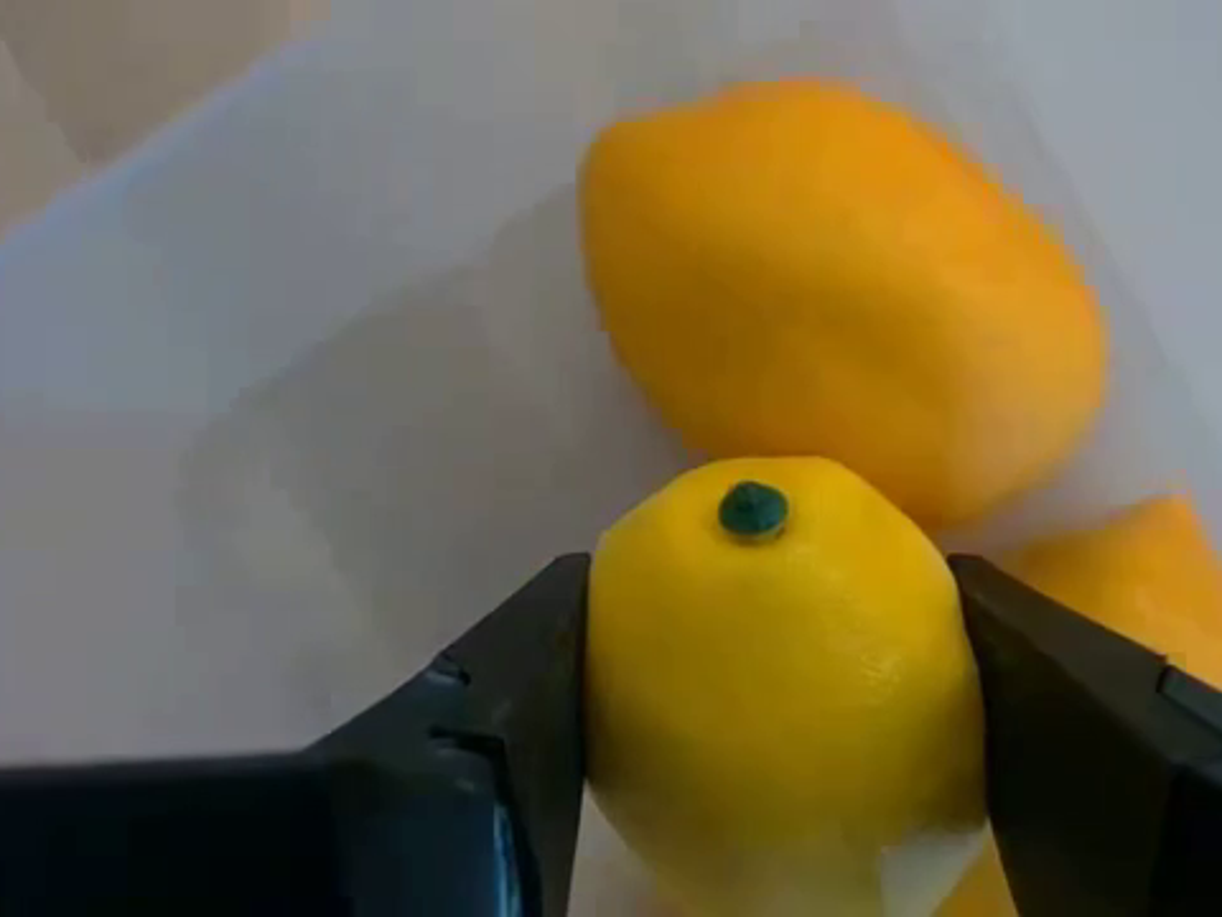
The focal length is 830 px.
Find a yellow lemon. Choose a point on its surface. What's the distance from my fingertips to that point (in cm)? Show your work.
Where the fingertips would meet: pixel (775, 602), depth ≈ 10.9 cm
Yellow lemon: pixel (854, 322), depth ≈ 10.4 cm
Ahead = object depth − fingertip depth = 10.4 − 10.9 = -0.5 cm
Right of the fingertips ≈ 0.9 cm
Down from the fingertips ≈ -3.6 cm
Total distance = √(ahead² + right² + down²) = √((-0.5)² + 0.9² + (-3.6)²) = 3.7 cm
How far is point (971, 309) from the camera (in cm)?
10.3
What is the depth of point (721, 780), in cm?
8.0
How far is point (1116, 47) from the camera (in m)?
0.15
